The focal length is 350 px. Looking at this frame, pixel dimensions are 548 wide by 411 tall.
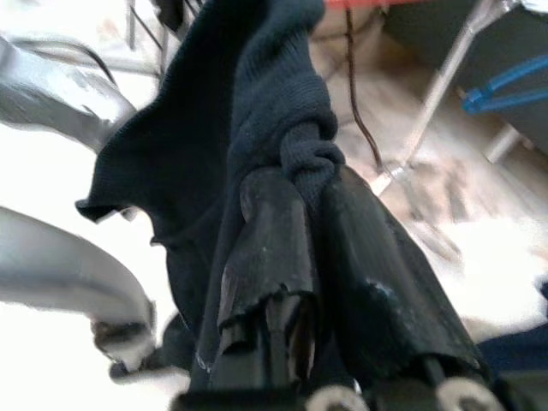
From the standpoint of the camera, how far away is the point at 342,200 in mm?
68

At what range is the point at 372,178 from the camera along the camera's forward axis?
1.263m

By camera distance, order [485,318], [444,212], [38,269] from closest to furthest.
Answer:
[38,269] < [485,318] < [444,212]

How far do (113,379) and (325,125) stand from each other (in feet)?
2.947

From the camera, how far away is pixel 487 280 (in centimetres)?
104.2

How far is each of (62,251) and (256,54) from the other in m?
0.396

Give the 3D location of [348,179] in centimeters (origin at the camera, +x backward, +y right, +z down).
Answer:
(-7.7, 1.7, -0.5)

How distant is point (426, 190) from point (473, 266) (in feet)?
1.026

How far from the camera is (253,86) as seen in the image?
93 millimetres

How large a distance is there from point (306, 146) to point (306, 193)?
0.012m

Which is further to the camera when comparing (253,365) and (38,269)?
(38,269)

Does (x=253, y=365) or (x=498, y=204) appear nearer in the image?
(x=253, y=365)

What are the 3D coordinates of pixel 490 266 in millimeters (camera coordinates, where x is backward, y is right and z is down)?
(-1076, 678, 207)

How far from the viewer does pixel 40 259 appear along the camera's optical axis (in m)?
0.366

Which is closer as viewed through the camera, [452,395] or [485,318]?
[452,395]

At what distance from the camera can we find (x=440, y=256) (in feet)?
3.539

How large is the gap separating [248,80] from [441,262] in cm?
112.7

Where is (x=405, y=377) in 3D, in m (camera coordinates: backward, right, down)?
(-0.061, 0.023, 0.031)

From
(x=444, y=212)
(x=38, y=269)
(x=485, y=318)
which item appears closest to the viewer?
(x=38, y=269)

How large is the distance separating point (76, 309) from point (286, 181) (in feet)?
1.538

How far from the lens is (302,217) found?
6.5 centimetres

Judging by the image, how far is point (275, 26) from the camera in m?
0.085

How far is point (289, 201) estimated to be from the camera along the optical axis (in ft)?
0.222
